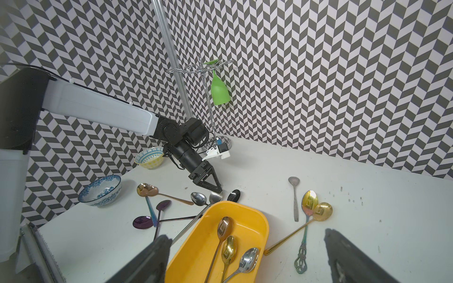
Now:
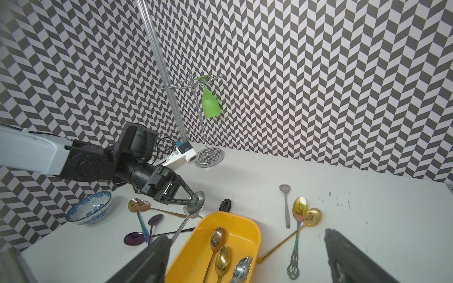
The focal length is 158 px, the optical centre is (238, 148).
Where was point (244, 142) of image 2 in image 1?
[253, 132]
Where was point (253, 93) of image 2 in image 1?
[265, 80]
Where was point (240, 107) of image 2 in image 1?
[250, 94]
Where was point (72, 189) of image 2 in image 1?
[84, 171]
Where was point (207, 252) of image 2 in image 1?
[213, 241]
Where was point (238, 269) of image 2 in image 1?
[245, 259]
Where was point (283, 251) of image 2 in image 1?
[290, 244]
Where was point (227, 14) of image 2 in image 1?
out of view
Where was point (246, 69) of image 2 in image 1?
[259, 53]
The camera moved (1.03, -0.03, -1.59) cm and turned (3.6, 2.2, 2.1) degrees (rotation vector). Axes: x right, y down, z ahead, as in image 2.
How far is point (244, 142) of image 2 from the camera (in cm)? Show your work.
In image 1: (253, 132)
Lens distortion: small
Without the rotation = (253, 132) rotated by (-3.6, -2.2, -2.1) degrees = (246, 142)
Disparity in x = 246 − 244 = 2 px, too small to triangulate
Estimated depth ≈ 79.0 cm
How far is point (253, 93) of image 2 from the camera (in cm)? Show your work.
In image 1: (265, 80)
Lens distortion: small, but non-square pixels can throw off triangulation
Estimated depth ≈ 65.7 cm
